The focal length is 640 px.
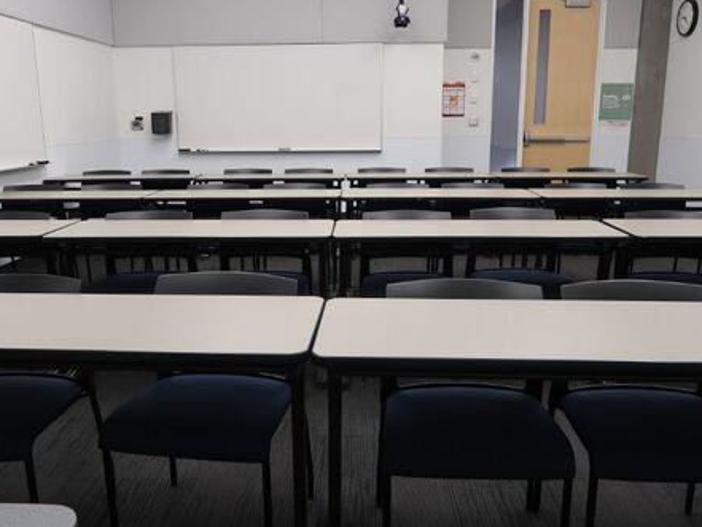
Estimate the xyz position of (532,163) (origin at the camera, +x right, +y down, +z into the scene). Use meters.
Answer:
(2.40, -1.33, 8.50)

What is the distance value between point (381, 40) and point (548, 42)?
226 cm

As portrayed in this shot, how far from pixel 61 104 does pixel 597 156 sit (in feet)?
21.3

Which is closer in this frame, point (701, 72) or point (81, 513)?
point (81, 513)

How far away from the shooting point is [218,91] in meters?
7.70

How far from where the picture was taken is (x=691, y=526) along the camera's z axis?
7.17 feet

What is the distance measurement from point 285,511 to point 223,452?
63cm

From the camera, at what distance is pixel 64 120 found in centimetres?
648

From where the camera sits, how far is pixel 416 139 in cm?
780

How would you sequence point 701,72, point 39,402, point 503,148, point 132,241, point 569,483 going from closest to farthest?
point 569,483 < point 39,402 < point 132,241 < point 701,72 < point 503,148

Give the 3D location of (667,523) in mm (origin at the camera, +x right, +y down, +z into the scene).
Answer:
(1092, 895, 2200)

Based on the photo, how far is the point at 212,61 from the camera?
7635 millimetres

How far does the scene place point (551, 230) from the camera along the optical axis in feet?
10.8

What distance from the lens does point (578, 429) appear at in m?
1.78

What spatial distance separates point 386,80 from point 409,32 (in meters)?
0.60

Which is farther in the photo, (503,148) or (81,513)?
(503,148)

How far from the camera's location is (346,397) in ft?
10.4

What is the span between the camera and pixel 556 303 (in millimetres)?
1959

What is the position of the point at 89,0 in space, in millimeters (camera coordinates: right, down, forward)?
(-2880, -2895, 7040)

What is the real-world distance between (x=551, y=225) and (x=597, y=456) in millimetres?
1952

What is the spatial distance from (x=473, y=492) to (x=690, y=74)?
6761mm

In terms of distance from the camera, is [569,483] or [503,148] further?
[503,148]

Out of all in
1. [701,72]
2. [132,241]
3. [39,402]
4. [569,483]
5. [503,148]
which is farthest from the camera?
[503,148]
